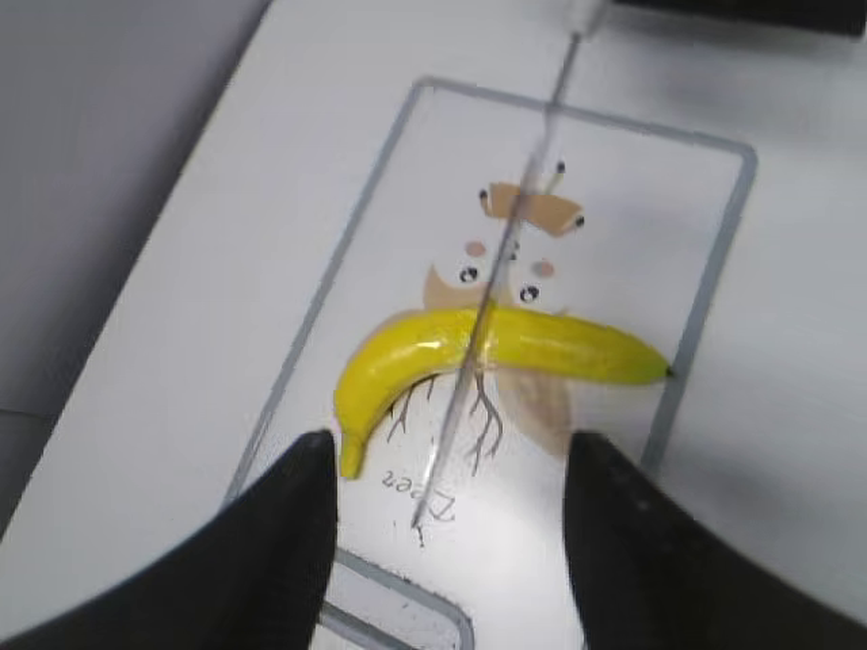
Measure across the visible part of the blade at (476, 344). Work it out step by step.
True span ≈ 31.9 cm
Edges: (418, 525), (577, 35)
Span in the image = √((577 - 418)² + (525 - 35)²) = 515 px
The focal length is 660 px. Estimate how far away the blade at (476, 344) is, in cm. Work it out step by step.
Depth = focal length · true span / span in the image = 660 · 31.9 / 515 = 40.9 cm
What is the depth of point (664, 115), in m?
0.400
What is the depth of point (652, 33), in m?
0.415
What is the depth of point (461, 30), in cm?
45.7
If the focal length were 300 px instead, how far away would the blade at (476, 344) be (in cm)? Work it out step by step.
Depth = focal length · true span / span in the image = 300 · 31.9 / 515 = 18.6 cm
